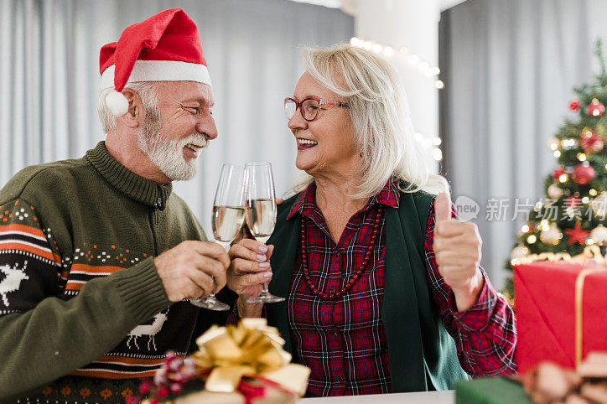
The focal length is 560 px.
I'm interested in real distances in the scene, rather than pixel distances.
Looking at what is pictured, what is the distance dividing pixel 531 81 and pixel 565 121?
99 centimetres

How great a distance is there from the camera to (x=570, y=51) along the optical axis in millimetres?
4145

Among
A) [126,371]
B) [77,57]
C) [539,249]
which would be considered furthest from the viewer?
[77,57]

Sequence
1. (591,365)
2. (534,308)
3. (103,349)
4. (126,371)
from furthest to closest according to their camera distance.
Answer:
(126,371) > (103,349) > (534,308) > (591,365)

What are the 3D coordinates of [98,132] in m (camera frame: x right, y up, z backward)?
(-1.53, 0.52, -4.21)

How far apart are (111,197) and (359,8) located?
3.32m

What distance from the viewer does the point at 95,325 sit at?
104cm

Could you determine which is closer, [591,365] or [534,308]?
[591,365]

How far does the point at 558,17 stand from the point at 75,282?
409 centimetres

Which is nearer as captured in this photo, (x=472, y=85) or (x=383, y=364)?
(x=383, y=364)

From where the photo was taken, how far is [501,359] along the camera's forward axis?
124 cm

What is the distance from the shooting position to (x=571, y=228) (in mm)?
3404

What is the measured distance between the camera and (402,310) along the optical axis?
54.5 inches

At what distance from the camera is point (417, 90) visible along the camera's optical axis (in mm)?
4208

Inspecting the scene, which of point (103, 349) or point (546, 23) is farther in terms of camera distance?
point (546, 23)

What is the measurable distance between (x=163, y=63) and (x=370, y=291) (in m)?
0.86

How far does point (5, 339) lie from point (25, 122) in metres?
3.36

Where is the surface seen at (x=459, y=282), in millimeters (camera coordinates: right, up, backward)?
(290, -149, -1045)

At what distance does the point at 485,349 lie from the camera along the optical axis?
1.24m

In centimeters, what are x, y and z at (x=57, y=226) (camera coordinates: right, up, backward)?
(-57, -6, -129)

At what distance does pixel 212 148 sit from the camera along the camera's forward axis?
4598 mm

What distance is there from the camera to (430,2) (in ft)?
13.9

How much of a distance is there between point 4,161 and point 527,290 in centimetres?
393
